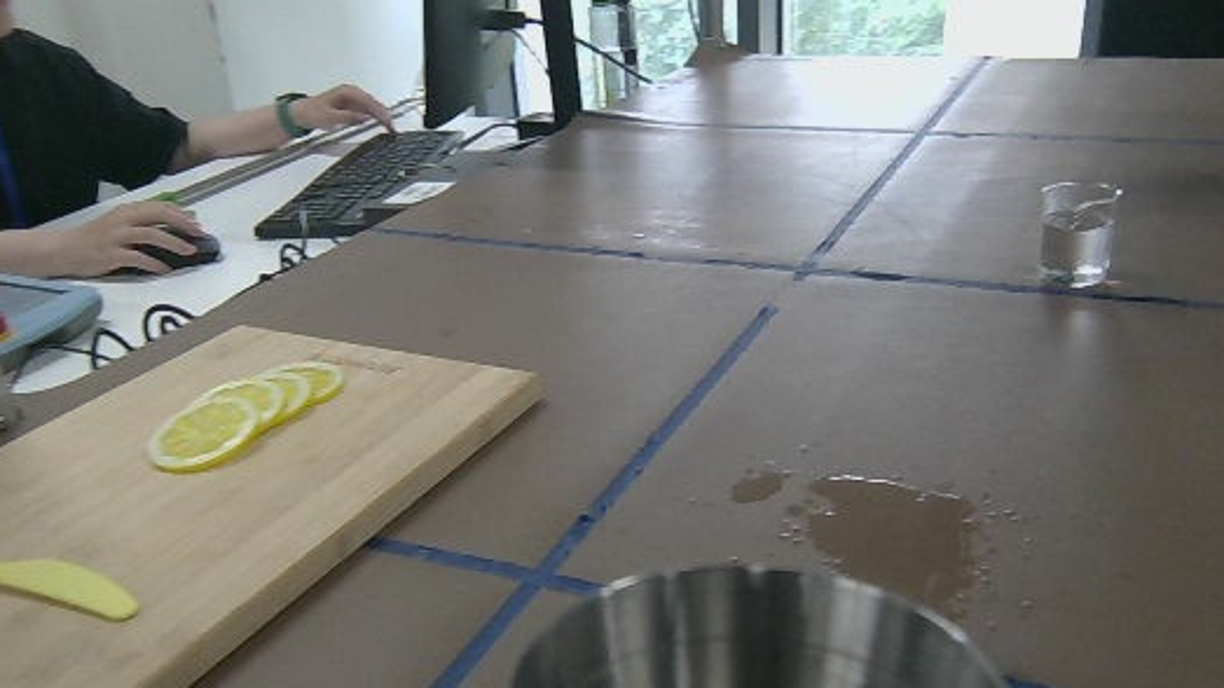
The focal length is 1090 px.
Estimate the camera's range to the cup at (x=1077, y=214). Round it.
Its depth is about 72 cm.
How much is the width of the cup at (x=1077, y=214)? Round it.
About 4 cm.
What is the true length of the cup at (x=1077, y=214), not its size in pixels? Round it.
around 7 cm
